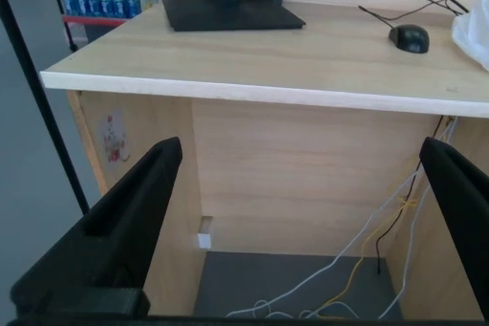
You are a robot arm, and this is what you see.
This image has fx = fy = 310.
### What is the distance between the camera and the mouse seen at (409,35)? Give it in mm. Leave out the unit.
485

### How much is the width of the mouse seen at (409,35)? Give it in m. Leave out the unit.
0.058

